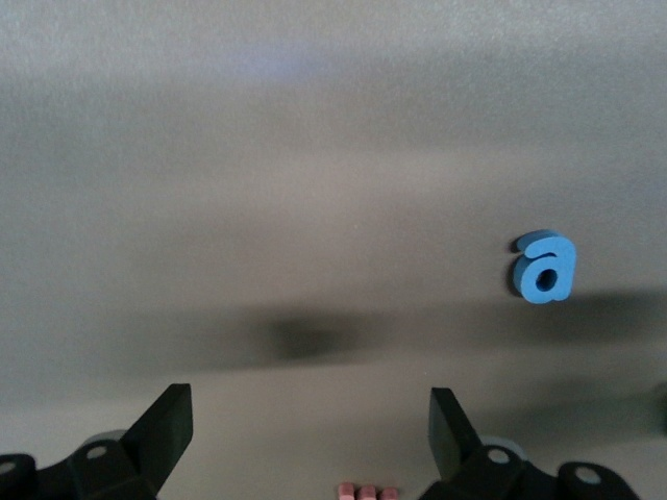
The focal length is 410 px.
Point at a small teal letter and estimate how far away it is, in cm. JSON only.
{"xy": [545, 266], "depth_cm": 17.5}
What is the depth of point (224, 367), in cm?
19.6
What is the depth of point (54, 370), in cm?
19.0
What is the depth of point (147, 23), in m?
0.132
